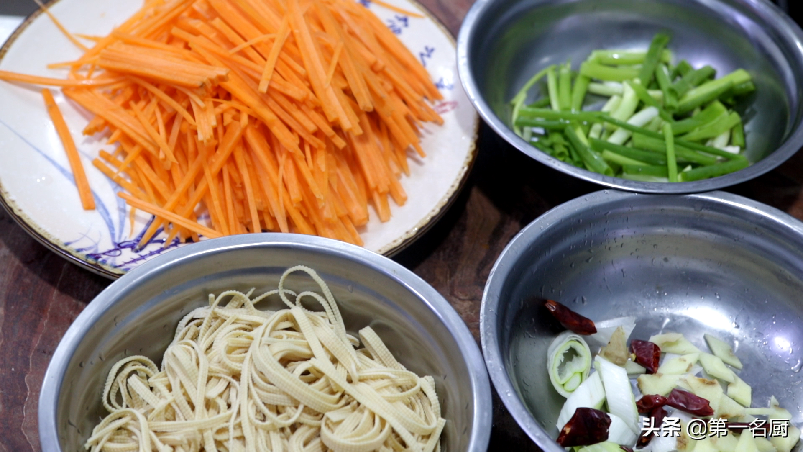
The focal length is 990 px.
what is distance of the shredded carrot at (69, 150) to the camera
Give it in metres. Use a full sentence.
The shredded carrot at (69, 150) is at a depth of 0.524 m.
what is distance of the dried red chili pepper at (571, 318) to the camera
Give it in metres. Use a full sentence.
The dried red chili pepper at (571, 318) is at a depth of 0.473 m.
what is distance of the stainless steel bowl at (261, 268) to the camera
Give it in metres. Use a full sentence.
The stainless steel bowl at (261, 268) is at a depth of 0.452 m.
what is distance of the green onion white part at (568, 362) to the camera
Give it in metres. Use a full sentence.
The green onion white part at (568, 362) is at a depth of 0.481 m.
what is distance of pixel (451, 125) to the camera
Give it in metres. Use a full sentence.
Pixel (451, 125) is at a depth of 0.557 m.
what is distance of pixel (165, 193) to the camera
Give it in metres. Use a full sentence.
Pixel (165, 193) is at a depth of 0.510 m.
